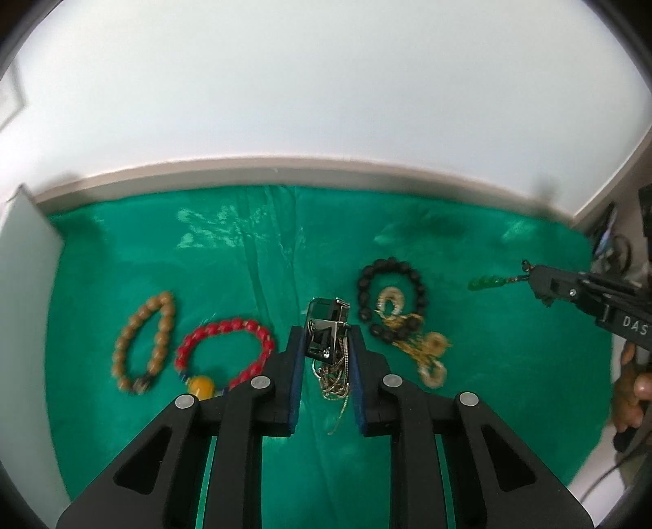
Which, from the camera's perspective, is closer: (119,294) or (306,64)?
(306,64)

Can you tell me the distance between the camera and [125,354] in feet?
0.465

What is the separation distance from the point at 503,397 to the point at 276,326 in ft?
0.720

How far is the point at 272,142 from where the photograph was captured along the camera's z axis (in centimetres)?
19.4

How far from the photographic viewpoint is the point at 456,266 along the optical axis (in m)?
0.226

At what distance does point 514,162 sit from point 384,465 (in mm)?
358

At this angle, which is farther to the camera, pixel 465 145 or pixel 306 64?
pixel 465 145

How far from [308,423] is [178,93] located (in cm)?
25.7

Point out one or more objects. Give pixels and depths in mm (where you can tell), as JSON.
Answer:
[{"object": "red bead bracelet", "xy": [223, 353]}, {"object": "shiny silver clasp", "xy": [327, 327], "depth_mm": 114}, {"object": "gold chain", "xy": [335, 377]}, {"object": "green cloth", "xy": [245, 252], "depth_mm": 195}, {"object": "black bead bracelet", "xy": [391, 299]}, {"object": "tan bead bracelet", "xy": [143, 342]}]

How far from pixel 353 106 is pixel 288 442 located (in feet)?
0.838

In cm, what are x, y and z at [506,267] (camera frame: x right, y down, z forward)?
(21.5, -0.1, 23.7)

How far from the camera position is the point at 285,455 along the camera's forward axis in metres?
0.135

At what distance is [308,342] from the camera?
11.4 cm

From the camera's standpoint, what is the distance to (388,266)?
0.689 ft

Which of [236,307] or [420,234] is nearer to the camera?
[236,307]

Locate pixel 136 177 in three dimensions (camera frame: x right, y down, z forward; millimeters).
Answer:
(-171, -84, 174)

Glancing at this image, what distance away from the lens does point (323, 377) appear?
114 mm

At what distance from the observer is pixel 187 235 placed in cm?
19.0
